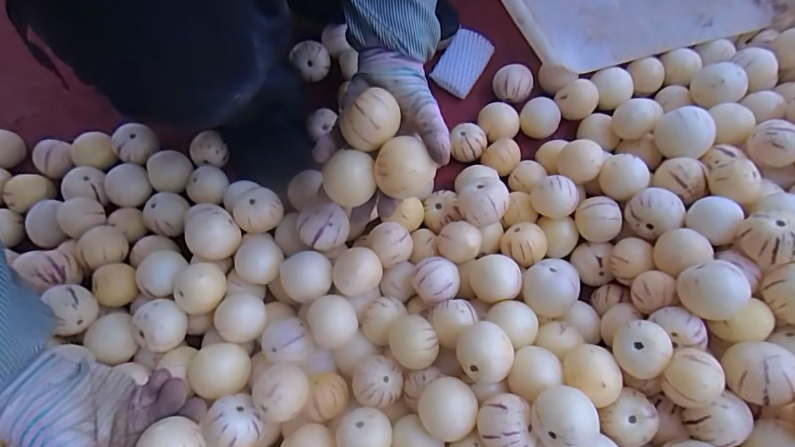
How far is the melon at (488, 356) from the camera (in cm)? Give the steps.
Edges: (485, 321), (486, 384)
True size ≈ 5.6 cm
Size in pixels = √((486 − 485)² + (384 − 321)²) = 63 px
Focal length ≈ 450 px
Distance = focal length × true size ÷ size in pixels = 450 × 5.6 ÷ 63 = 40.0 cm
